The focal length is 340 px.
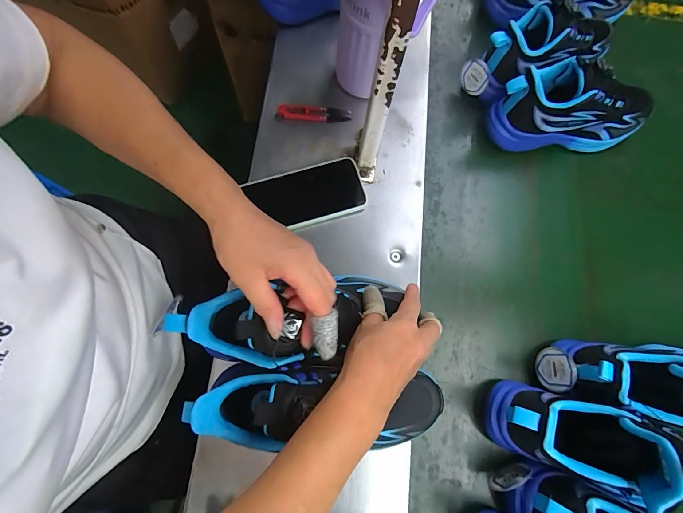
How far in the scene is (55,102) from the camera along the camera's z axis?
274mm

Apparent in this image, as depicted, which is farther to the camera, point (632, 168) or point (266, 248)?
point (632, 168)

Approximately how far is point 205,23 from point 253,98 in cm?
36.3

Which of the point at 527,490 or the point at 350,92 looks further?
the point at 350,92

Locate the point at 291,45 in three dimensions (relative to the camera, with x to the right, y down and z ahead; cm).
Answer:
(-7.8, -32.7, 52.5)

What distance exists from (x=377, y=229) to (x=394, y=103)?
7.78 inches

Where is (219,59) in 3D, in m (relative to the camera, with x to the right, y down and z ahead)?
(-0.452, -0.728, 1.255)

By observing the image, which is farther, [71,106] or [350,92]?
[350,92]

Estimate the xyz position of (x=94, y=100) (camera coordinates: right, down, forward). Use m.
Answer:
(-0.190, -0.120, 0.261)

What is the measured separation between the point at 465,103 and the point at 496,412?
0.442 meters

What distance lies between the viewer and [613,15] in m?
0.569

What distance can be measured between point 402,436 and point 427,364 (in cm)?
10.3

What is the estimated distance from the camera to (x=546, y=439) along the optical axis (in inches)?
12.42

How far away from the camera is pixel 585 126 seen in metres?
0.476

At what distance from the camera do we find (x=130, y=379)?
0.321 m

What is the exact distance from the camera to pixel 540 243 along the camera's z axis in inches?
18.74

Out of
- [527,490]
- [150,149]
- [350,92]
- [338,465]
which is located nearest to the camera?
[338,465]

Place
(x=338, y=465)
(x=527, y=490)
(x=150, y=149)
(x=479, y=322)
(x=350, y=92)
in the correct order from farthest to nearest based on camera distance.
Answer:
(x=350, y=92) > (x=479, y=322) > (x=527, y=490) > (x=150, y=149) > (x=338, y=465)

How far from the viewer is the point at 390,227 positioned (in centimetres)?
45.0

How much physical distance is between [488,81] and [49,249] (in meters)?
0.549

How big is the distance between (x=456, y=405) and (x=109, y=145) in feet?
1.497

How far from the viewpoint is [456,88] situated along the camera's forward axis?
0.538 m

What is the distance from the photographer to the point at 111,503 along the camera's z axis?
0.396m
